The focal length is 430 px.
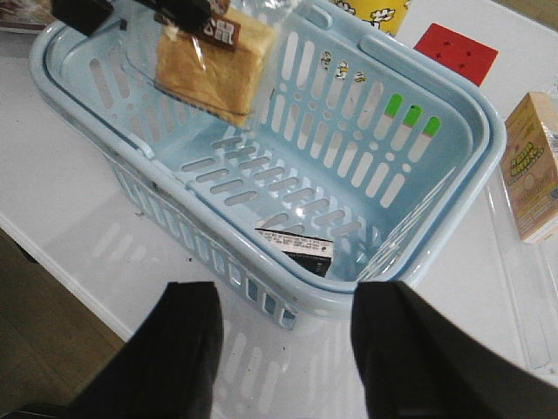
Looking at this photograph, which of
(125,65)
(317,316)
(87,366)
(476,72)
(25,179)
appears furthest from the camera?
(87,366)

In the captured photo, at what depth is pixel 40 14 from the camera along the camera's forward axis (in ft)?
1.812

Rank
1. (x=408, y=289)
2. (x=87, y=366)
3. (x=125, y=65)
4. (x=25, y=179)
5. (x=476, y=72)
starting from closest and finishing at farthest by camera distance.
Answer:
(x=408, y=289)
(x=125, y=65)
(x=25, y=179)
(x=476, y=72)
(x=87, y=366)

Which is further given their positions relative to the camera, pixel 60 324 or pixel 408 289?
pixel 60 324

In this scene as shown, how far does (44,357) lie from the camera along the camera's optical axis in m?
1.088

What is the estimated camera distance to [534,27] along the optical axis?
2.363 feet

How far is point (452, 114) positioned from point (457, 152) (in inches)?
1.19

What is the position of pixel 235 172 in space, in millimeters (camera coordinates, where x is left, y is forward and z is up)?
(46, 490, 31)

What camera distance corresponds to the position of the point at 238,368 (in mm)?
385

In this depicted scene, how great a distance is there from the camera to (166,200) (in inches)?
10.68

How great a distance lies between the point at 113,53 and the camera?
366 mm

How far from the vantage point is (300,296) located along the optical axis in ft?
0.766

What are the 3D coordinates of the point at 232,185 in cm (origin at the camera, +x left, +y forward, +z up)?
(4.9, 48.0, 1.5)

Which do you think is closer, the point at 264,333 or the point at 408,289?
the point at 408,289

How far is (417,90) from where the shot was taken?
1.162 feet

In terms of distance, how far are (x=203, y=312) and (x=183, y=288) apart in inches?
0.53

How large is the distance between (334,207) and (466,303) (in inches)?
6.52

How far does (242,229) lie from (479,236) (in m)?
0.344

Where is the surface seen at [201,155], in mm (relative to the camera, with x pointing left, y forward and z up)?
(86, 497, 50)

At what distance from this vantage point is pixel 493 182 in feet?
1.733

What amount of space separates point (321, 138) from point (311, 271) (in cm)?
14.7

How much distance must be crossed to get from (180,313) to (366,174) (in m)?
0.375

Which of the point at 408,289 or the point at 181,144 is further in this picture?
the point at 181,144
